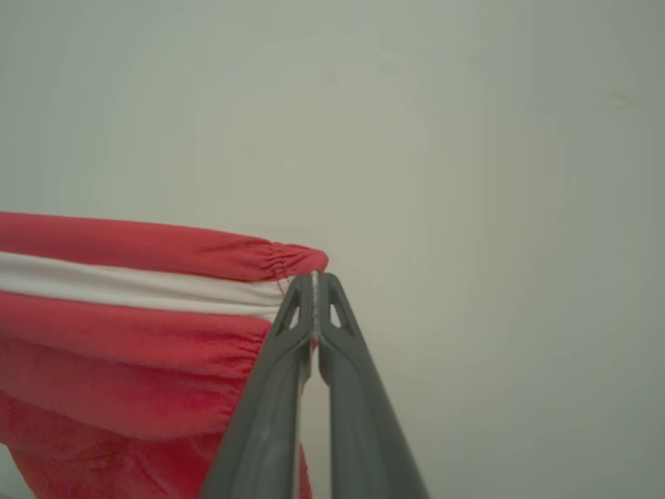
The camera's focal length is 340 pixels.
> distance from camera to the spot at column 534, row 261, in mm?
417 mm
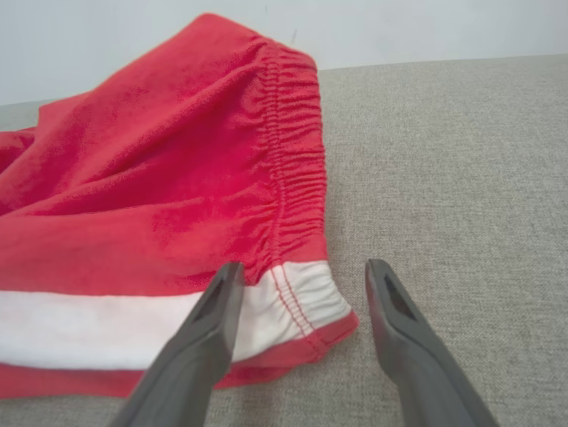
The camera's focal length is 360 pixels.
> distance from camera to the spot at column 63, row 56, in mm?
644 mm
